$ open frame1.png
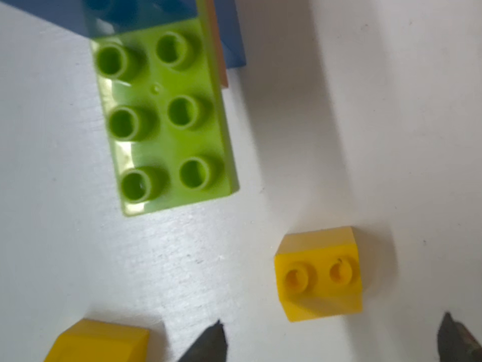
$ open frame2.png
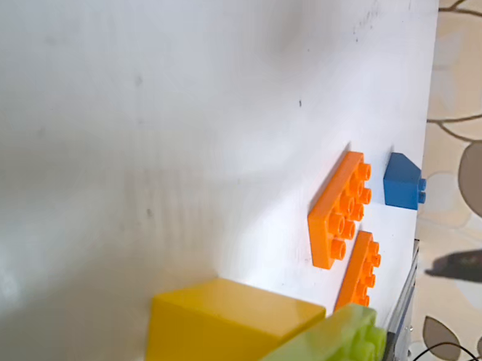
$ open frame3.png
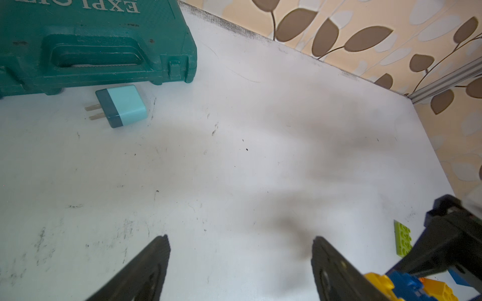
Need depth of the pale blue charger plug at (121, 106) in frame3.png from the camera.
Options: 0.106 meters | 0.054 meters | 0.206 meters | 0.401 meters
0.206 meters
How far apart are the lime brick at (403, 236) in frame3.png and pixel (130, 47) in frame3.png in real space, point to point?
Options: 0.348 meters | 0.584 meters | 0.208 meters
0.584 meters
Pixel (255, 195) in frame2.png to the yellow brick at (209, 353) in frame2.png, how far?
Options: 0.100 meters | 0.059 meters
0.059 meters
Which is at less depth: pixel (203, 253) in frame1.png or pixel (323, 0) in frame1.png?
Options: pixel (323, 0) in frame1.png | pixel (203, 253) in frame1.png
pixel (323, 0) in frame1.png
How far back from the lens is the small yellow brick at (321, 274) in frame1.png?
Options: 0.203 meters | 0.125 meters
0.125 meters
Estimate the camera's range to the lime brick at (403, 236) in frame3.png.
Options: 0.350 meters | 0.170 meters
0.350 meters
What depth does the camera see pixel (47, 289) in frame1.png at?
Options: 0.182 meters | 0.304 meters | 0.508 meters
0.182 meters
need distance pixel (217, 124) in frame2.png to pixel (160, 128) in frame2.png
0.023 meters
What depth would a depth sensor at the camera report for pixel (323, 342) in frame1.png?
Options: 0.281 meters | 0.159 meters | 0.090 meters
0.159 meters
